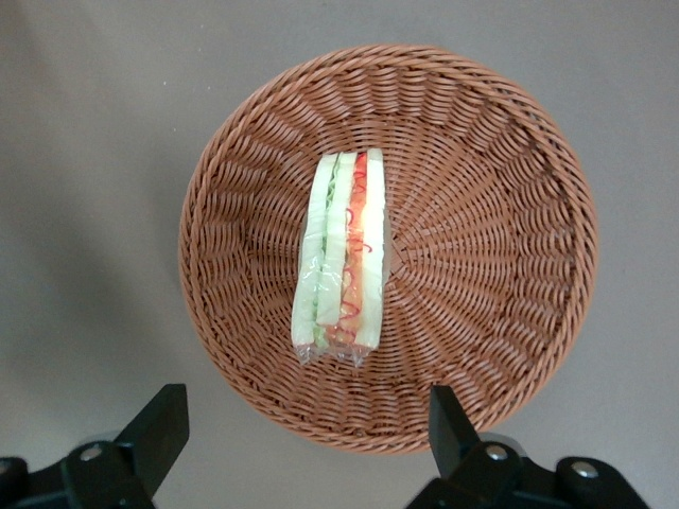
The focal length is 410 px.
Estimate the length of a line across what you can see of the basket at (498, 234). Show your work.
Actual span: about 28.9 cm
Edges: (189, 311), (586, 184)
Span in pixels = sqrt((586 - 189)^2 + (311 - 184)^2) = 417 px
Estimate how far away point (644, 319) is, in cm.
34.0
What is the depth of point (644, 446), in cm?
35.9
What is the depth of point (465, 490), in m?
0.085
